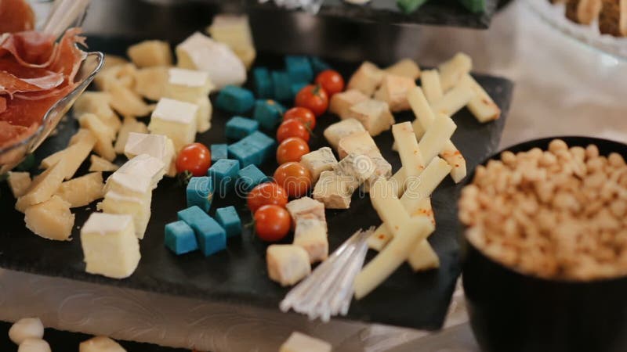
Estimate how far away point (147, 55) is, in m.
0.943
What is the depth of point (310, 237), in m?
0.732
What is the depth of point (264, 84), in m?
0.910
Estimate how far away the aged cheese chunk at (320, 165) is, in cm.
80.1
